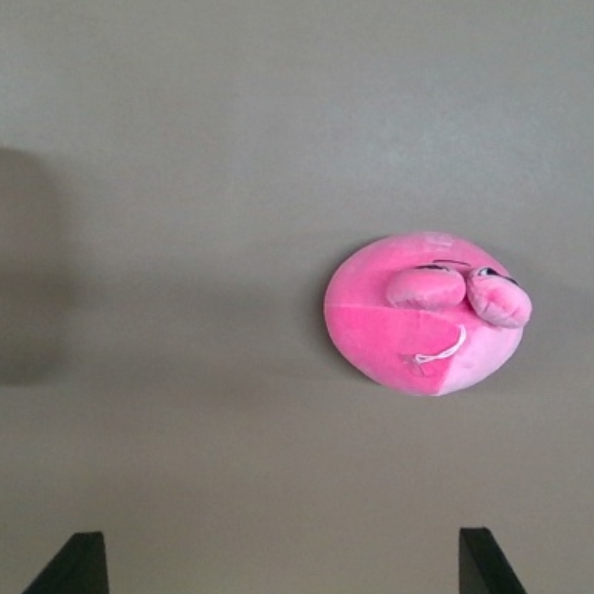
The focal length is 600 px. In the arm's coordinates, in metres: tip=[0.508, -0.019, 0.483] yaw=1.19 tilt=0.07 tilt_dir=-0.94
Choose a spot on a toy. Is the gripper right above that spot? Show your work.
Toy: pixel (429, 311)
Going straight down, the gripper lands at: (324, 309)
Error right in the picture ≈ 0.086 m
Error up in the picture ≈ 0.012 m
Picture right, in the arm's axes = (cos(yaw), sin(yaw)) = (cos(1.19), sin(1.19)) = (0.372, 0.928)
Picture up, in the arm's axes = (-sin(yaw), cos(yaw)) = (-0.928, 0.372)
Move = error right × picture right + error up × picture up = 0.086 × (0.372, 0.928) + 0.012 × (-0.928, 0.372) = (0.021, 0.084) m
New position = tip + move = (0.508, -0.019) + (0.021, 0.084) = (0.529, 0.065) m
Distance to move = √(0.021² + 0.084²) = 0.087 m
Lined up (within 0.02 m)? 0.087 ≥ 0.02, so no
